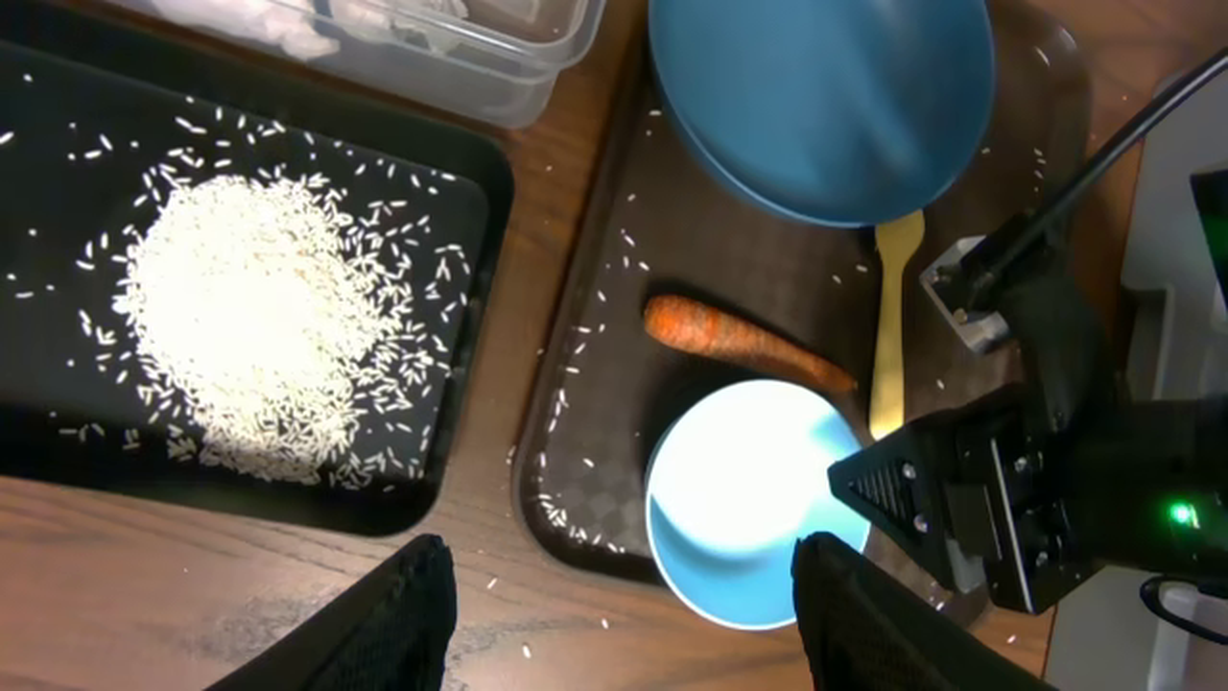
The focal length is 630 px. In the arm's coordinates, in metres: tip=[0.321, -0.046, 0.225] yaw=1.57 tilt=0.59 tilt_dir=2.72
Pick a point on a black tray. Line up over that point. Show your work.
Black tray: at (118, 79)
Spot straight below the gripper: (498, 444)
Gap right in the image ≈ -0.178 m
Gap up in the image ≈ 0.170 m
Image right, in the arm's axes = (cos(yaw), sin(yaw)) = (cos(1.57), sin(1.57)) = (0.001, 1.000)
Image up, in the arm's axes = (-sin(yaw), cos(yaw)) = (-1.000, 0.001)
Move = gap right * image right + gap up * image up = -0.178 * (0.001, 1.000) + 0.170 * (-1.000, 0.001) = (-0.170, -0.178) m
Goal = tip + move = (0.321, -0.046) + (-0.170, -0.178) = (0.151, -0.224) m
Distance to move = sqrt((-0.170)^2 + (-0.178)^2) = 0.246 m
Lined up before the move (within 0.02 m)? 0.246 >= 0.02, so no
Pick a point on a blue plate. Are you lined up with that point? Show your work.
Blue plate: at (739, 496)
Spot straight below the gripper: (498, 444)
Gap right in the image ≈ 0.130 m
Gap up in the image ≈ -0.029 m
Image right, in the arm's axes = (cos(yaw), sin(yaw)) = (cos(1.57), sin(1.57)) = (0.001, 1.000)
Image up, in the arm's axes = (-sin(yaw), cos(yaw)) = (-1.000, 0.001)
Move = gap right * image right + gap up * image up = 0.130 * (0.001, 1.000) + (-0.029) * (-1.000, 0.001) = (0.029, 0.130) m
Goal = tip + move = (0.321, -0.046) + (0.029, 0.130) = (0.350, 0.084) m
Distance to move = sqrt(0.029^2 + 0.130^2) = 0.133 m
Lined up (within 0.02 m)? 0.133 >= 0.02, so no
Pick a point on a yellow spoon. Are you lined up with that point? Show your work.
Yellow spoon: at (893, 252)
Spot straight below the gripper: (498, 444)
Gap right in the image ≈ 0.230 m
Gap up in the image ≈ 0.112 m
Image right, in the arm's axes = (cos(yaw), sin(yaw)) = (cos(1.57), sin(1.57)) = (0.001, 1.000)
Image up, in the arm's axes = (-sin(yaw), cos(yaw)) = (-1.000, 0.001)
Move = gap right * image right + gap up * image up = 0.230 * (0.001, 1.000) + 0.112 * (-1.000, 0.001) = (-0.112, 0.230) m
Goal = tip + move = (0.321, -0.046) + (-0.112, 0.230) = (0.209, 0.184) m
Distance to move = sqrt((-0.112)^2 + 0.230^2) = 0.256 m
Lined up (within 0.02 m)? 0.256 >= 0.02, so no
